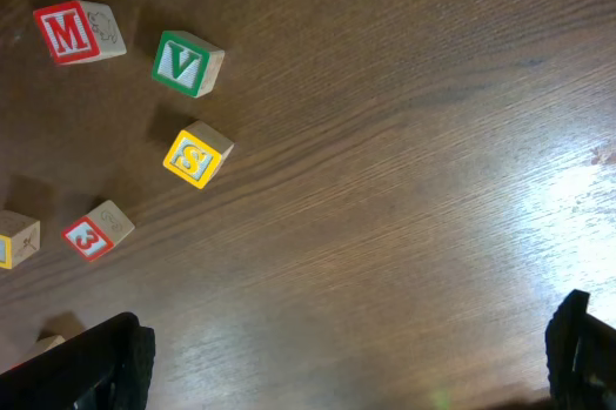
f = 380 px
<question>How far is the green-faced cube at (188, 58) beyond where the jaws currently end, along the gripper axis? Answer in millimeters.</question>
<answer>167 millimeters</answer>
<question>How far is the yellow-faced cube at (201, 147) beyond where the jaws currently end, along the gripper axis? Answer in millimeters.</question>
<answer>166 millimeters</answer>
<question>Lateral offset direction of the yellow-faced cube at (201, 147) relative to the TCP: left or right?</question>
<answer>left</answer>
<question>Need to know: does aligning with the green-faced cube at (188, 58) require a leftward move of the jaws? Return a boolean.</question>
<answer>true</answer>
